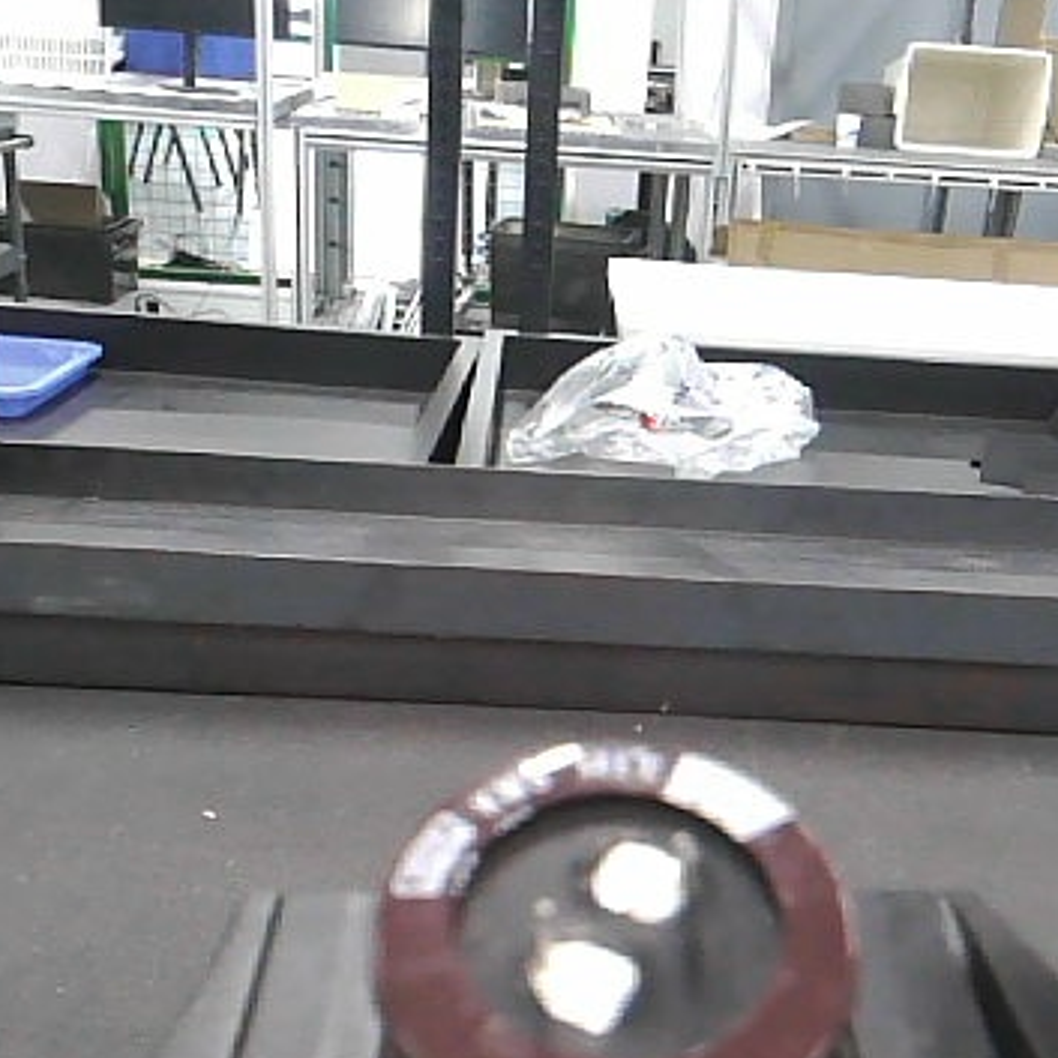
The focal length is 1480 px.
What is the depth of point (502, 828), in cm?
9.8
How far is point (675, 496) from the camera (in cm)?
100.2
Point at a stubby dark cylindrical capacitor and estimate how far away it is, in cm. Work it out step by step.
Position in the image: (618, 960)
Edges: (391, 1053), (840, 1053)
Apparent size = 840 − 391 = 449 px
Physical size ≈ 2.7 cm
Depth = focal length × physical size ÷ apparent size = 1480 × 2.7 ÷ 449 = 8.9 cm
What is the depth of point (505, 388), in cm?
160.5
